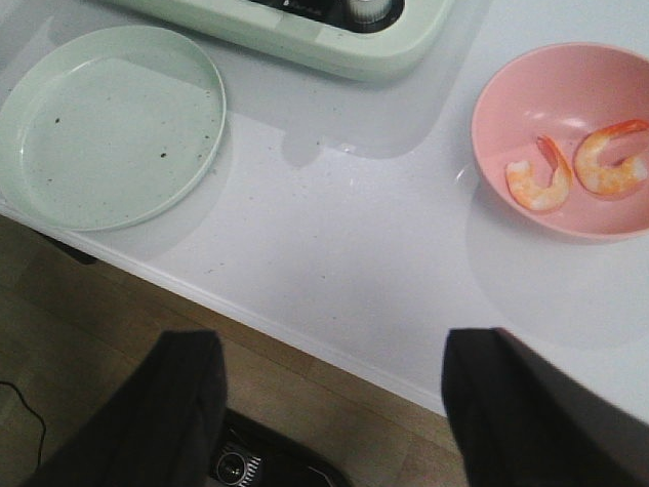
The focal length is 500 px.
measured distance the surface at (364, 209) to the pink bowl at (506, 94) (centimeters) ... 12
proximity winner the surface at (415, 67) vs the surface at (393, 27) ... surface at (393, 27)
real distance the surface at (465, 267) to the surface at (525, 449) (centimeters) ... 27
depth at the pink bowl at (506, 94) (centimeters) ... 33
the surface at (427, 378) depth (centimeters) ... 32
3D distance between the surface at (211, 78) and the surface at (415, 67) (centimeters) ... 16
